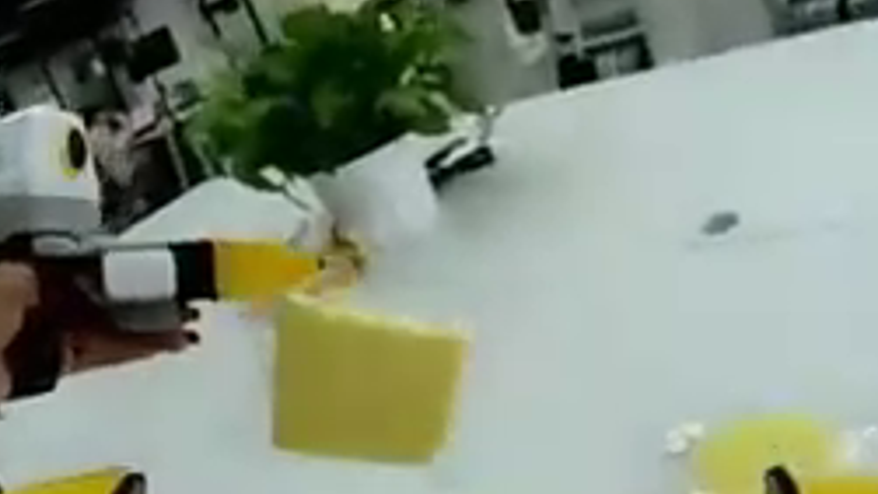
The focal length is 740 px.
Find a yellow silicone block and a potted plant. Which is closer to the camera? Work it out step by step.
Yellow silicone block: at (365, 380), depth: about 31.5 cm
Potted plant: at (327, 106), depth: about 81.9 cm
Comparison: 31.5 < 81.9
Closer: yellow silicone block
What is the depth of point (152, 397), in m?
0.80
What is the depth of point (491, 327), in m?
0.66
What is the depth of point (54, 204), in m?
0.32
